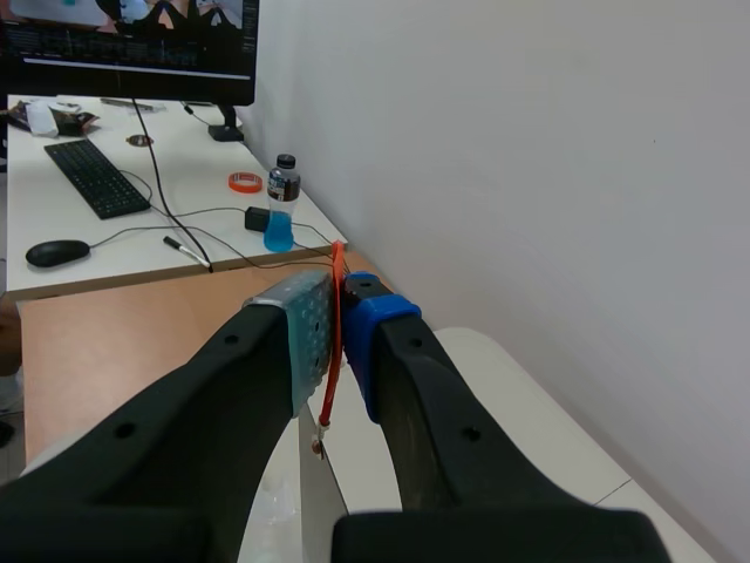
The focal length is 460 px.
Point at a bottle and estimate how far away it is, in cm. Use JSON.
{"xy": [285, 181], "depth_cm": 95.9}
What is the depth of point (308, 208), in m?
1.240
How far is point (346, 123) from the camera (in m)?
1.096
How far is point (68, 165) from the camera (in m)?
1.142
